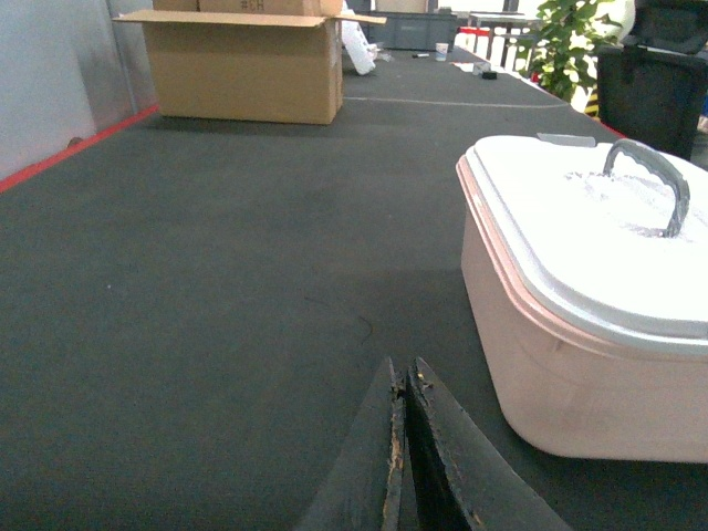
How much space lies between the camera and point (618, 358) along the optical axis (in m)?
0.238

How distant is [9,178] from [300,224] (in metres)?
0.574

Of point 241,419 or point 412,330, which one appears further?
point 412,330

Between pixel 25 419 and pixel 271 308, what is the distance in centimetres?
23.2

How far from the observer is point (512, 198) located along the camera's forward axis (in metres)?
0.354

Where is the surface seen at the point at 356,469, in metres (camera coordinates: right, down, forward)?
(-0.001, 0.029, 0.067)

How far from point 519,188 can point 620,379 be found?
17.4 cm

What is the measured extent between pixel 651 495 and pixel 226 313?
0.407 meters

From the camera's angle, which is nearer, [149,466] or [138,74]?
[149,466]

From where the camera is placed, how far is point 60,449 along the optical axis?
0.339 m

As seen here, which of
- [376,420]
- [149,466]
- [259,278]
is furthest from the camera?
[259,278]

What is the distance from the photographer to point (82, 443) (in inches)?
13.55

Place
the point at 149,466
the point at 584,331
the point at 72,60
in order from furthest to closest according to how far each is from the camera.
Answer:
the point at 72,60 → the point at 149,466 → the point at 584,331

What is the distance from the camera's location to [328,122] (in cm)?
114.4

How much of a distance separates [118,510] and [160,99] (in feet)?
3.525

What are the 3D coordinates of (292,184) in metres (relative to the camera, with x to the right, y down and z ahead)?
(-0.130, -0.165, 0.807)

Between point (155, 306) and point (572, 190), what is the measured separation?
1.424 feet

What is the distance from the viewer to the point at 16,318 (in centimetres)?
46.5

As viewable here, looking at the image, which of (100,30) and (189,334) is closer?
(189,334)

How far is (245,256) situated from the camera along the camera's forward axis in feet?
1.919

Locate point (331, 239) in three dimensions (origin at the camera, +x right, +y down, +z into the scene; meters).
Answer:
(-0.047, -0.051, 0.631)

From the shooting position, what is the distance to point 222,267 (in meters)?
0.562

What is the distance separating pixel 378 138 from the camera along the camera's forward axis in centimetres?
106.3
